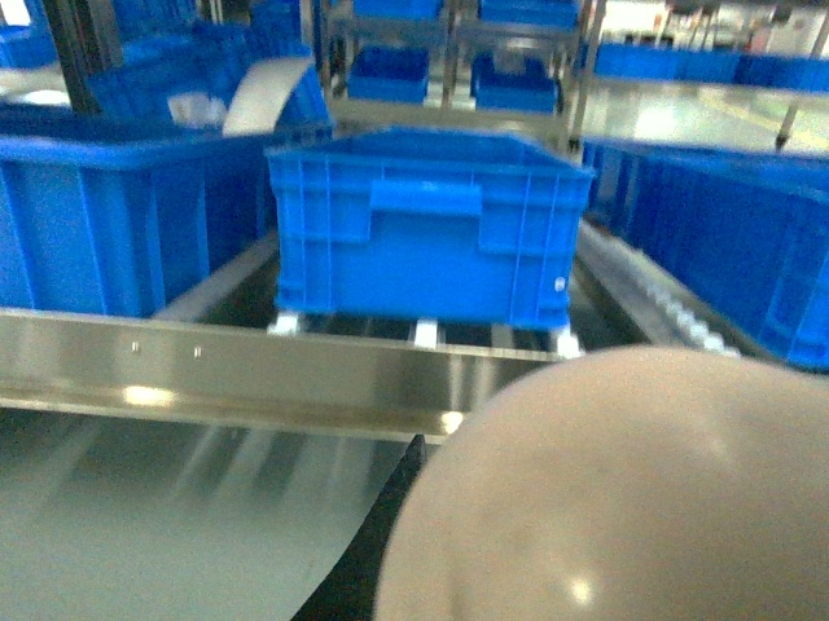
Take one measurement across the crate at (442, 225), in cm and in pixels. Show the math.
Actual size ≈ 28.8 cm
Edge pixels: (278, 214), (575, 235)
Apparent size = √((575 − 278)² + (235 − 214)²) = 298 px
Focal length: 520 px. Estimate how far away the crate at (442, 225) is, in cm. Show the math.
Depth = focal length × actual size / apparent size = 520 × 28.8 / 298 = 50.3 cm
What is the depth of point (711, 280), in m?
0.664
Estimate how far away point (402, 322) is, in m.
0.557
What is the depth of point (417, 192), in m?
0.473
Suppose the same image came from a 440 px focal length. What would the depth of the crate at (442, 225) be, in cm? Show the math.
Depth = focal length × actual size / apparent size = 440 × 28.8 / 298 = 42.5 cm
